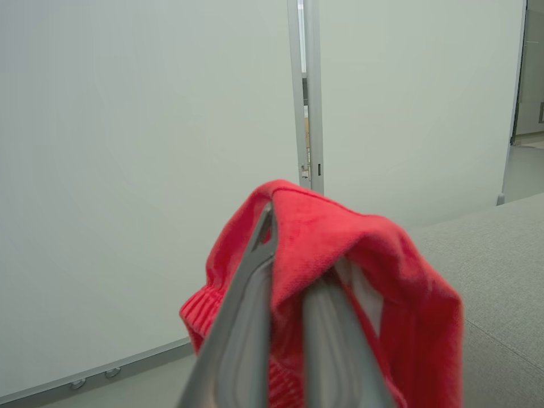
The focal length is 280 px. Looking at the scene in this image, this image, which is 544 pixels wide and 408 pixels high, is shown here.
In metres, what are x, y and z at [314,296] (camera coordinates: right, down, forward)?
(0.011, 0.023, 0.070)

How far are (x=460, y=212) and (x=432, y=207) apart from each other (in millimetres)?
182

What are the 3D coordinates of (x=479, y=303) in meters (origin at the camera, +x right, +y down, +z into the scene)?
(0.323, 0.155, 0.422)

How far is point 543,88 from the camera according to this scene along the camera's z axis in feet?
12.219

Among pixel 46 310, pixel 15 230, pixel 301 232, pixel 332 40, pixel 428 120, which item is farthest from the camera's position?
pixel 428 120

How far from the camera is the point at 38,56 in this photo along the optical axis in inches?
19.95

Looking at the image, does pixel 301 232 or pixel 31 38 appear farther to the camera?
pixel 31 38

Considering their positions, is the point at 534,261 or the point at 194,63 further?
the point at 194,63

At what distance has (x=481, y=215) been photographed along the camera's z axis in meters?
0.700

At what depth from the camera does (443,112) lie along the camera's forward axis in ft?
3.103

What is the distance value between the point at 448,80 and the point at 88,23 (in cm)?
104.6

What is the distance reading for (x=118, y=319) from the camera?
699 mm

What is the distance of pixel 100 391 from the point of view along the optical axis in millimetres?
721

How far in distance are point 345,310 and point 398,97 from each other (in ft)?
3.116

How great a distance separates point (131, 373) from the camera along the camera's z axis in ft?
2.517

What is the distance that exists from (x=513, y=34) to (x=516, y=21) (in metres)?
0.051

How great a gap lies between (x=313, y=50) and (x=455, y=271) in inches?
24.17

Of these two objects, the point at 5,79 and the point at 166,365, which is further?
the point at 166,365

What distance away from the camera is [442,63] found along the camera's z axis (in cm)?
88.8

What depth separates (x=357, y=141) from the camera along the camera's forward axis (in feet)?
2.757

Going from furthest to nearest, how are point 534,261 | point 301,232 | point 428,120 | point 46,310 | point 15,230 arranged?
point 428,120
point 46,310
point 15,230
point 534,261
point 301,232

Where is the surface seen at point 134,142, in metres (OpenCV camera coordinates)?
(-0.302, -0.136, 0.613)

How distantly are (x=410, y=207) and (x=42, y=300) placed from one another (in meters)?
1.106
